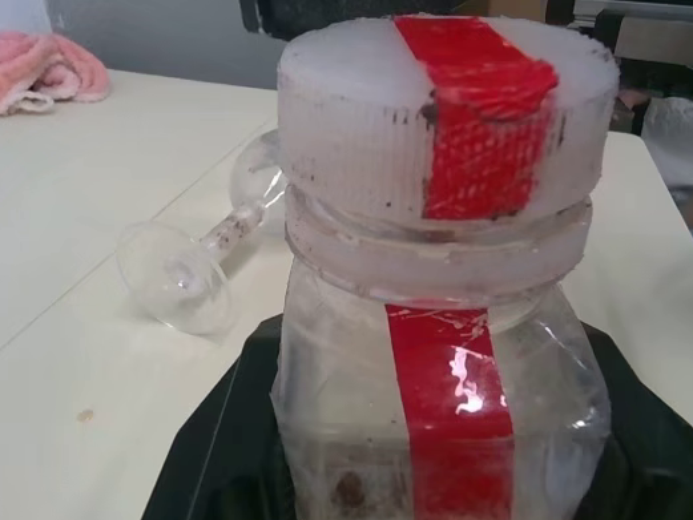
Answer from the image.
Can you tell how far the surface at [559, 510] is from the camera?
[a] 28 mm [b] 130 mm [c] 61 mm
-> c
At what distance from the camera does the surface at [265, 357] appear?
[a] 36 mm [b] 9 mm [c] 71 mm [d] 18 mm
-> c
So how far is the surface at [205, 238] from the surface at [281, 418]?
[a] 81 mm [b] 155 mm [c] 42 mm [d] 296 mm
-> d
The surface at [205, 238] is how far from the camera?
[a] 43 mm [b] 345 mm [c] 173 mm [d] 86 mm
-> b
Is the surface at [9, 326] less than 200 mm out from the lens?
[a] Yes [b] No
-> b
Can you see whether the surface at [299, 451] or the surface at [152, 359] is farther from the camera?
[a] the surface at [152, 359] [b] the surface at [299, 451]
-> a
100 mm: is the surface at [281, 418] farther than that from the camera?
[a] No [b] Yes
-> a
